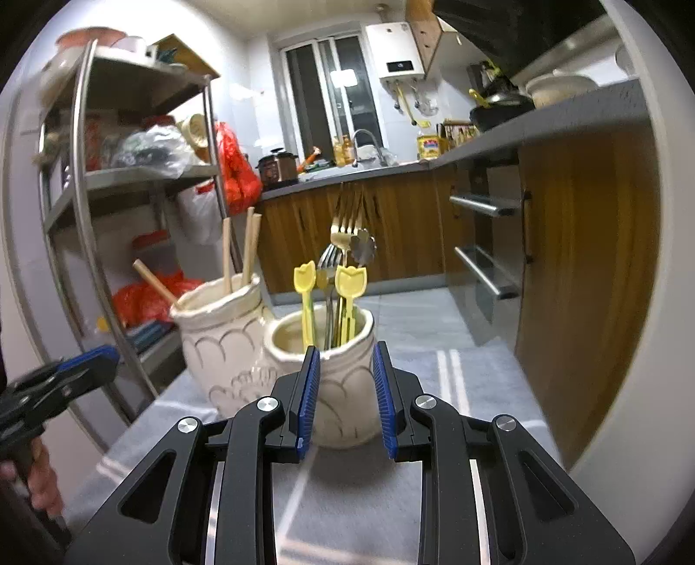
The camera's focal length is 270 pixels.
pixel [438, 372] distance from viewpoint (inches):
9.8
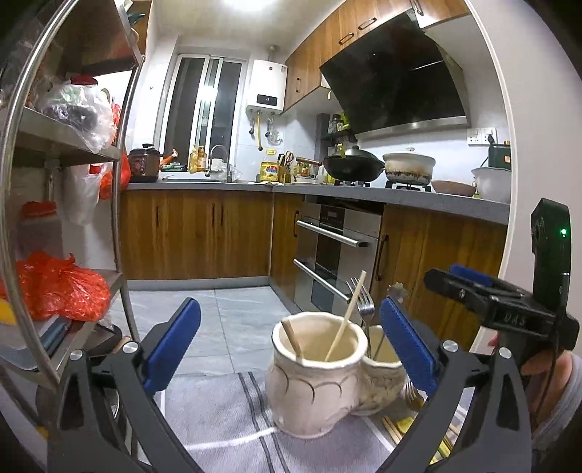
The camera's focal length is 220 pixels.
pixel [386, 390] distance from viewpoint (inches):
7.2
